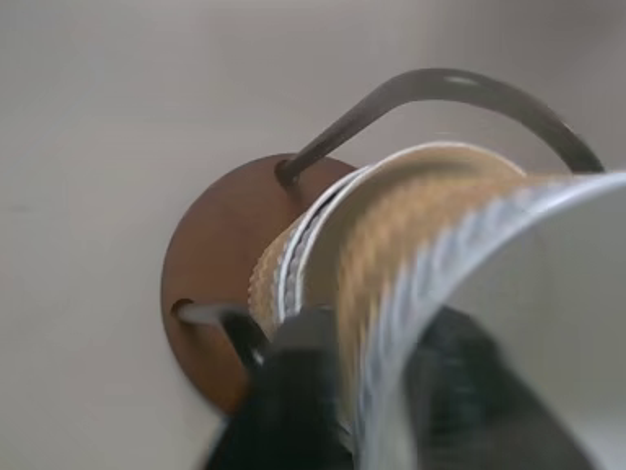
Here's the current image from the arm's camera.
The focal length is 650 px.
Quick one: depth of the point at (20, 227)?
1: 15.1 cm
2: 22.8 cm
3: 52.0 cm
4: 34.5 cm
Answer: 2
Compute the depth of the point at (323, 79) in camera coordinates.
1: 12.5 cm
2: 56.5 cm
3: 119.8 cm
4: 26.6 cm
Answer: 4
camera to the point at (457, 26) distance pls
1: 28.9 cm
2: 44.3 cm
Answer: 1
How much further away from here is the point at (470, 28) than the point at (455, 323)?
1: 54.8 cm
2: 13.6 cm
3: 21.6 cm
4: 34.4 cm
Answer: 3
